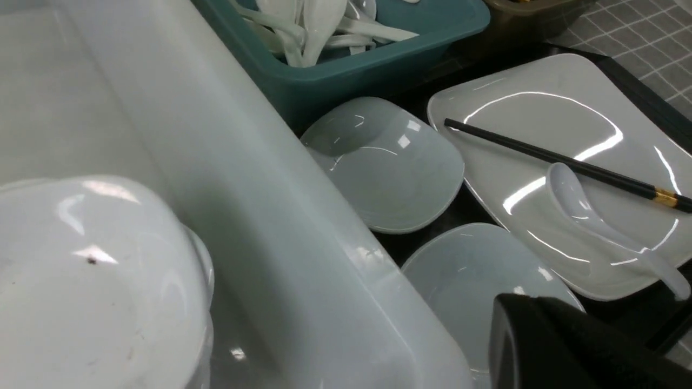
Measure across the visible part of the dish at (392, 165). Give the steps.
True size ≈ 12.6 cm
Opposite edges: (344, 103), (436, 217)
Size in the image = √((436 - 344)² + (217 - 103)²) = 146 px
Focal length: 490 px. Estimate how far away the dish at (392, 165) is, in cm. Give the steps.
Depth = focal length × true size / size in the image = 490 × 12.6 / 146 = 42.3 cm
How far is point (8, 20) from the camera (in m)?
0.44
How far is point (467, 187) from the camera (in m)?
0.42
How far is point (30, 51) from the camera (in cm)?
42.1
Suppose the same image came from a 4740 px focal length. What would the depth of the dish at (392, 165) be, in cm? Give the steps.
Depth = focal length × true size / size in the image = 4740 × 12.6 / 146 = 409.1 cm
